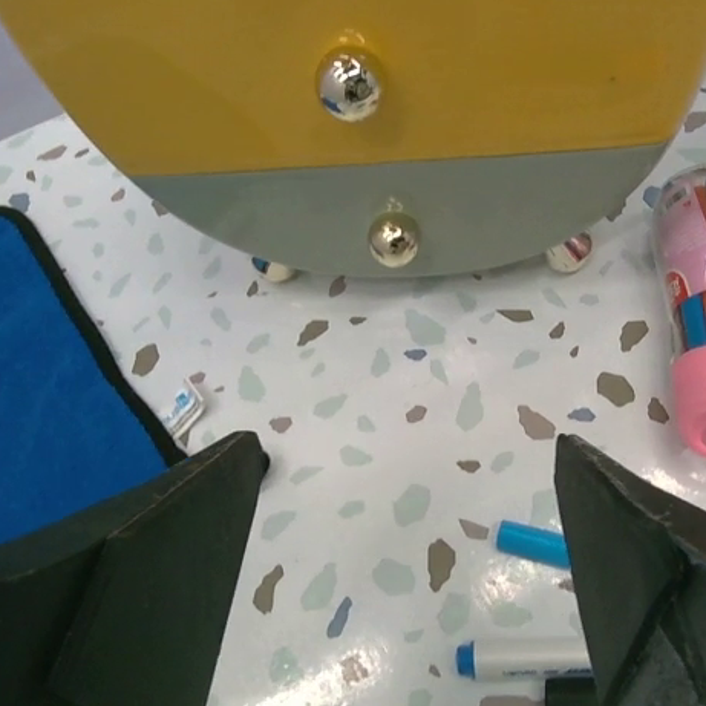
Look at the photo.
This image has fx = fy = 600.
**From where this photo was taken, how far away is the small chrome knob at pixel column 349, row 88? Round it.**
Roughly 18 cm from the viewpoint.

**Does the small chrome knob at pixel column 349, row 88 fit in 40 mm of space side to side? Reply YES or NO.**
YES.

